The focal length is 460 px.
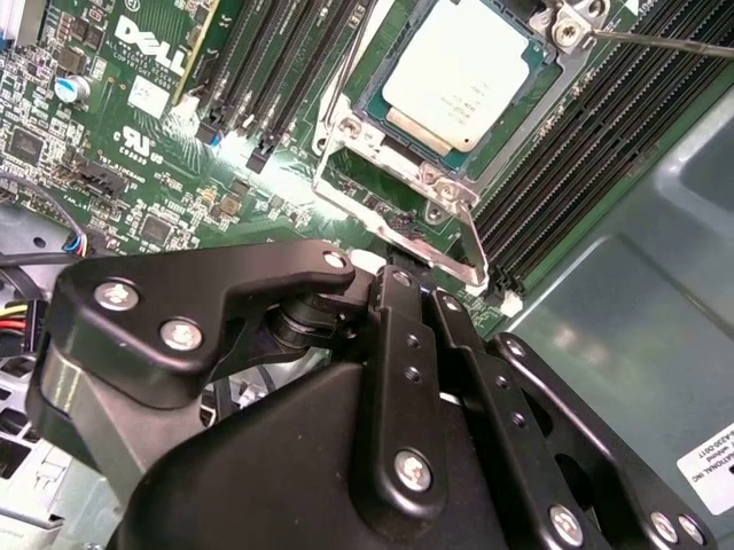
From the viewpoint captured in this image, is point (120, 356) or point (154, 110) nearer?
point (120, 356)

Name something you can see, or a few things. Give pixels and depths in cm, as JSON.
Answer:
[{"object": "cpu cover", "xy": [447, 195], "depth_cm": 18.8}, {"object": "thin lever rod", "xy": [661, 42], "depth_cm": 12.7}]

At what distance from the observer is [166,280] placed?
0.081 m

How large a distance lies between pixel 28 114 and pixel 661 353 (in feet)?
0.815

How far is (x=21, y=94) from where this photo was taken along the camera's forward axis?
0.570 ft

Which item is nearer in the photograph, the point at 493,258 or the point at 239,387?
the point at 493,258

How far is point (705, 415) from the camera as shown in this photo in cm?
12.6

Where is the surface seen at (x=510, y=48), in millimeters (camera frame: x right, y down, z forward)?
(51, -79, 159)

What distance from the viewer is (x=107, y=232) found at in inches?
8.00

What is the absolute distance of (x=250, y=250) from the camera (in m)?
0.104

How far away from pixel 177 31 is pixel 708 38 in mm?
191

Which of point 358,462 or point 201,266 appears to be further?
point 201,266

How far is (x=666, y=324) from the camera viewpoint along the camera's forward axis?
15.0 cm

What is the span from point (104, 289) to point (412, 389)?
0.179 ft

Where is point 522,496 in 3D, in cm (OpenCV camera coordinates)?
(2.4, 3.5, 7.0)

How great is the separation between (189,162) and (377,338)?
0.132 meters

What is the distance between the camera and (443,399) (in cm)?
9.8

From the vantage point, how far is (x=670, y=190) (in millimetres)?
177
